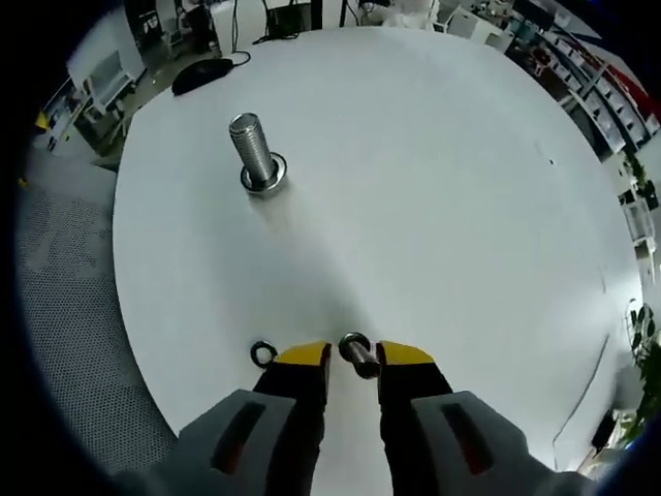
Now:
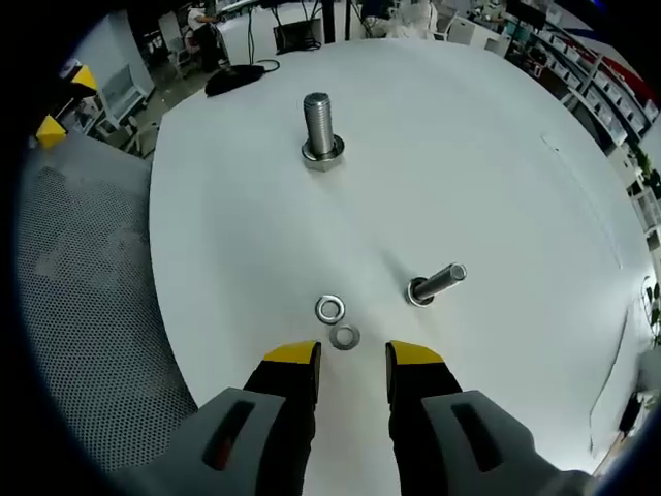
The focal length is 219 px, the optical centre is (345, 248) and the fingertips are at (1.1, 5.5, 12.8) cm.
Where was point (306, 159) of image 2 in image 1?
[245, 186]
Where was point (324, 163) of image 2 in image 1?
[263, 192]
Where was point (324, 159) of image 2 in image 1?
[263, 187]
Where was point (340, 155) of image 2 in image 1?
[283, 179]
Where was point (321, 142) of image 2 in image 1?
[258, 168]
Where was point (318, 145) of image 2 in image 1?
[255, 172]
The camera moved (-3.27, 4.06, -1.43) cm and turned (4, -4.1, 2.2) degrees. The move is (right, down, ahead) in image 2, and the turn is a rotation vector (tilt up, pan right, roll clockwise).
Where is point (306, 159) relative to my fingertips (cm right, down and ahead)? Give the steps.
Match in image 1: (245, 186)
Lens distortion: small
Without the rotation = (245, 186) rotated by (-4, 4.1, -2.2) degrees = (263, 207)
Shift in y = 207 - 159 = 48 px
Pixels from centre = 207 - 248 = -41 px
Depth = (focal length * move down - pixels from centre * move ahead) / shift = (219 * 4.06 - (-41) * (-1.43)) / 48 = (889.14 - 58.63) / 48 = 830.51 / 48 = 17.3 cm
Right of the camera ~ -3.3 cm
Down from the camera ~ -7.5 cm
From the fingertips = (right, down, depth) - fingertips = (-3.3, -7.5, 17.3) - (1.1, 5.5, 12.8) = (-4.4, -13.0, 4.5) cm
If I closed now, would that point be between the fingertips? no
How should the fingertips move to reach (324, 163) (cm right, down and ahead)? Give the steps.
Match in image 1: (263, 192)
Lens distortion: small
Without the rotation = (263, 192) rotated by (-4, 4.1, -2.2) degrees = (280, 212)
Shift in y = 212 - 163 = 49 px
Pixels from centre = 212 - 248 = -36 px
Depth = (focal length * move down - pixels from centre * move ahead) / shift = (219 * 4.06 - (-36) * (-1.43)) / 49 = (889.14 - 51.48) / 49 = 837.66 / 49 = 17.1 cm
Right of the camera ~ -1.7 cm
Down from the camera ~ -7.0 cm
From the fingertips = (right, down, depth) - fingertips = (-1.7, -7.0, 17.1) - (1.1, 5.5, 12.8) = (-2.8, -12.5, 4.3) cm
If I closed now, would that point be between the fingertips? no
